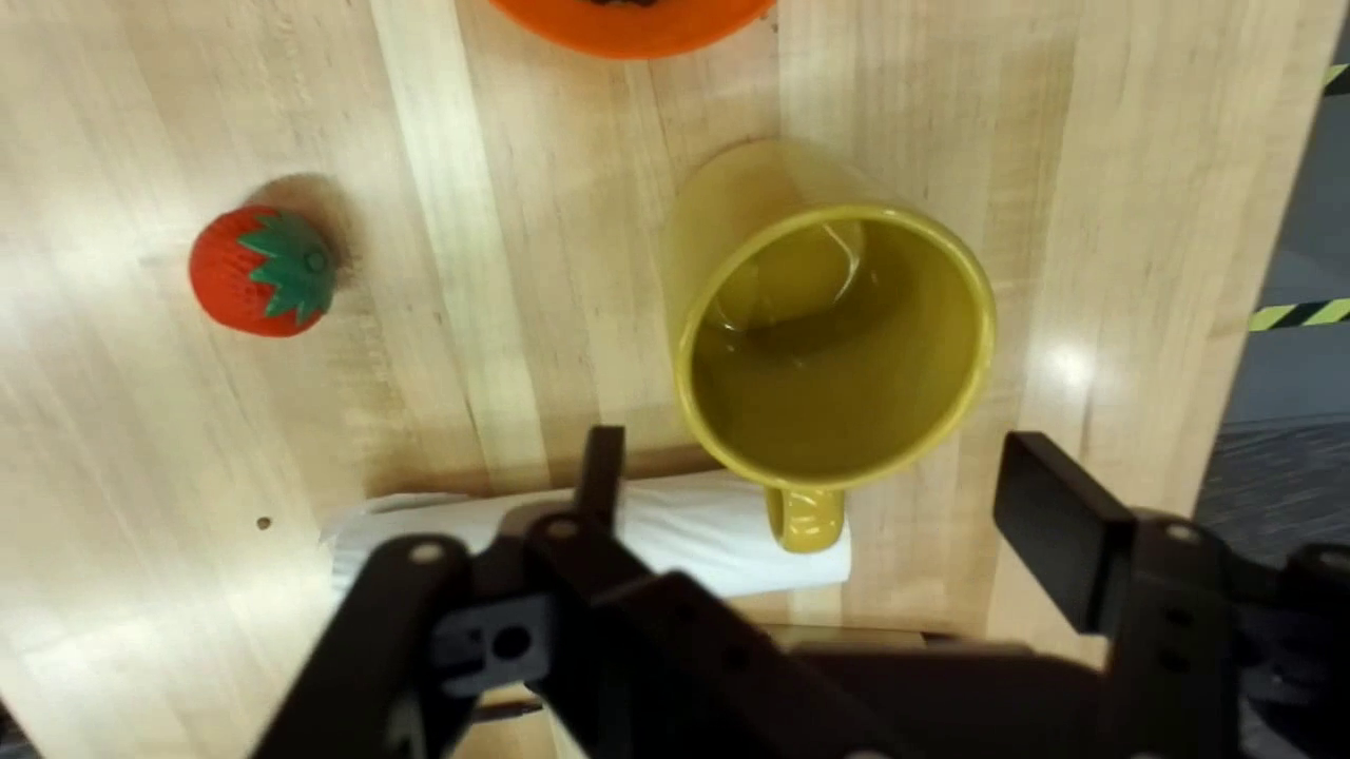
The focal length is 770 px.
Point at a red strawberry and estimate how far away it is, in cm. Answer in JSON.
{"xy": [237, 275], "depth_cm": 25.0}
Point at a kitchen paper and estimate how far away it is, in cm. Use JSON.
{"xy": [697, 538], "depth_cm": 32.2}
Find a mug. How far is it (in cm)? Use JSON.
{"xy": [843, 410], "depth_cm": 26.3}
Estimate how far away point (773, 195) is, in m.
0.219
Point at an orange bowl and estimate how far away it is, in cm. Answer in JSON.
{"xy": [634, 32], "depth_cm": 23.9}
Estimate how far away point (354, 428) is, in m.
0.330
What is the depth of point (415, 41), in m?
0.261
